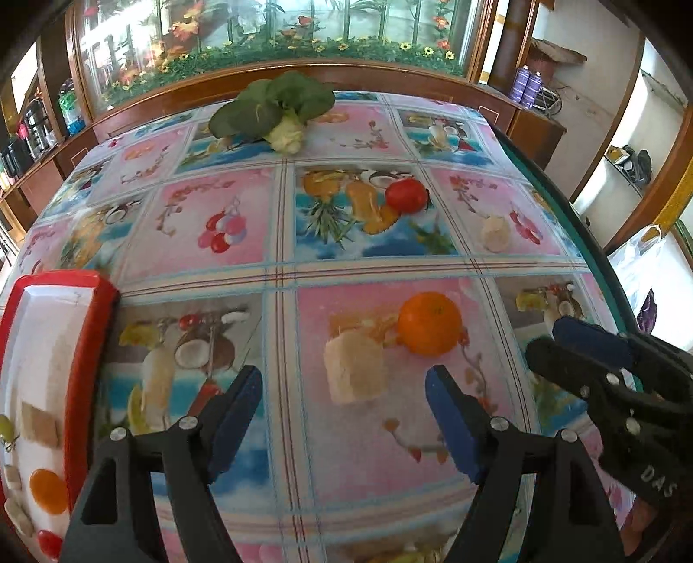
the surface at 144,252 range from camera ... 17 cm
distance from the surface at 447,419 to the leafy green vegetable at 277,111 ... 28 cm
spatial distance the counter at 277,269 to the surface at 409,228 ... 10 cm
deeper object, the leafy green vegetable at 277,111 vs the counter at 277,269 ... The leafy green vegetable
